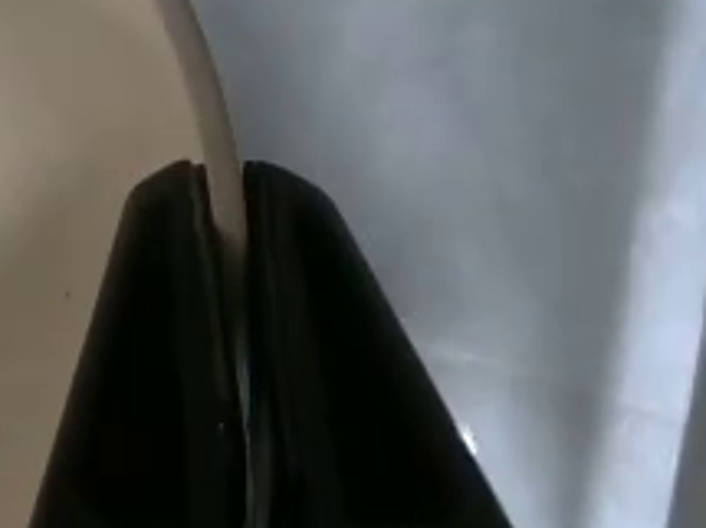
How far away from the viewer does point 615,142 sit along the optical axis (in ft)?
2.238

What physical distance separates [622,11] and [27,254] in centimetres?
56.0

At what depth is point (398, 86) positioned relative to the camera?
25.97 inches

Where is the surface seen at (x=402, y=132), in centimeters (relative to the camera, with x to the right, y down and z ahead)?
(2.7, -8.0, 66.7)

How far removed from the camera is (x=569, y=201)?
27.13 inches

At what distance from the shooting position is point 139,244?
106 mm

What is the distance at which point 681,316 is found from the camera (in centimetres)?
71.4

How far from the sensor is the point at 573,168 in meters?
0.684

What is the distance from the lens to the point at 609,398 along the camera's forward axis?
2.381ft

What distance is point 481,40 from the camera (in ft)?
2.156

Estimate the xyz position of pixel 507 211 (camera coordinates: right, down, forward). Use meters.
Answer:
(0.090, -0.033, 0.686)

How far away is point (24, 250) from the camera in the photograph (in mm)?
158

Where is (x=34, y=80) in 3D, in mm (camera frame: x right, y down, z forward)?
(-46, -27, 150)
